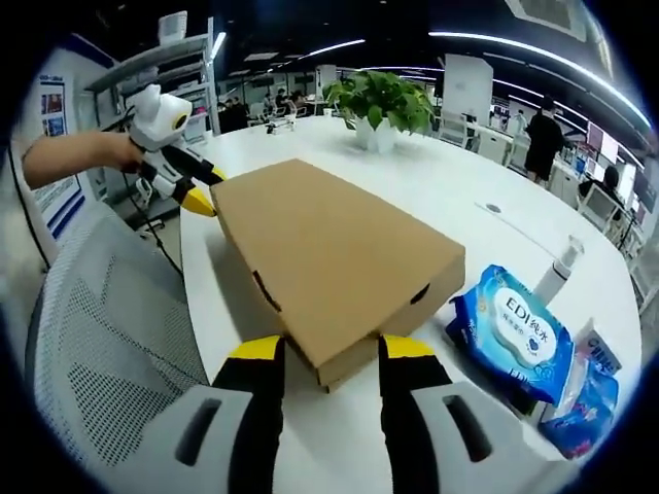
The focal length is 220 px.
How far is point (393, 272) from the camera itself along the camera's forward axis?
5.20 inches

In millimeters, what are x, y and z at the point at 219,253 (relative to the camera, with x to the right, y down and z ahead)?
(-168, 16, 300)

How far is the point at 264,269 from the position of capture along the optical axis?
0.448ft

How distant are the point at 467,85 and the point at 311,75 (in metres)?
4.568

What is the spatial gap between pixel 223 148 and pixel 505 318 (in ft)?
3.771

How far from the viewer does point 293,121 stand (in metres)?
1.082

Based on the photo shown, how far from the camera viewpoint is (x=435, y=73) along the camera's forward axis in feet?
12.894

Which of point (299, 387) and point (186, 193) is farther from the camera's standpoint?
point (186, 193)

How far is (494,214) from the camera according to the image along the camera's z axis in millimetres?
380

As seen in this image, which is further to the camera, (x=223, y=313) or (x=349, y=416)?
(x=223, y=313)

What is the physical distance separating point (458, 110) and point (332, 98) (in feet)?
17.473

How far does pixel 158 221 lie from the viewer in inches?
68.36

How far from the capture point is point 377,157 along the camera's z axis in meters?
0.638

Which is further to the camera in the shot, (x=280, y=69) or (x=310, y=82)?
(x=310, y=82)

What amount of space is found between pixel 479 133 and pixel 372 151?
2.789 m

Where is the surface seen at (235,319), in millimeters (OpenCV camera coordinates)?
(-105, 85, 214)

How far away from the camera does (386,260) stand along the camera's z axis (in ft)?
0.460
